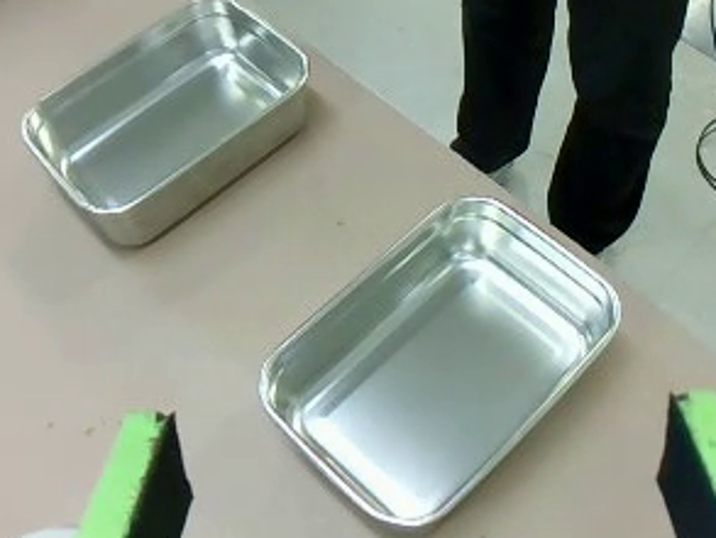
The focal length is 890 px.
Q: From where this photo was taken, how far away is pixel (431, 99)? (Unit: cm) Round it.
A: I'd estimate 181 centimetres.
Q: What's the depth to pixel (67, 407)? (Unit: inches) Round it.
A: That's 20 inches.
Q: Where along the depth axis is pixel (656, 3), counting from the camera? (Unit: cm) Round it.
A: Approximately 99 centimetres.
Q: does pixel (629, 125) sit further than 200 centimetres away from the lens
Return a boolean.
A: false
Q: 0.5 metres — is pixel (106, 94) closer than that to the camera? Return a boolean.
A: false
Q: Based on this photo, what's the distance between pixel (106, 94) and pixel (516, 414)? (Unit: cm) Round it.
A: My estimate is 36 centimetres.
